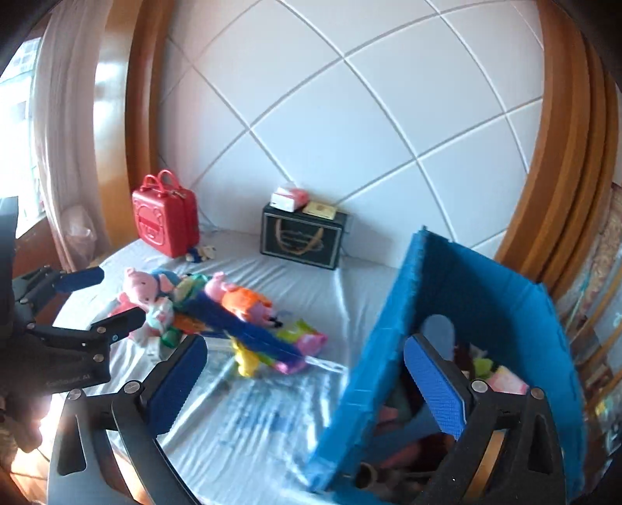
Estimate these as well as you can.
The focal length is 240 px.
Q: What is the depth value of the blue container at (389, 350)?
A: 22.8 cm or so.
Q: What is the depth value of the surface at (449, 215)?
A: 74.2 cm or so.
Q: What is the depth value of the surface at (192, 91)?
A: 68.0 cm or so.
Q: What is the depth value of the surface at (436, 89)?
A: 52.4 cm or so.
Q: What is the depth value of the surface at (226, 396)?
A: 42.7 cm or so.
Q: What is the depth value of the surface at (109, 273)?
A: 64.3 cm or so.
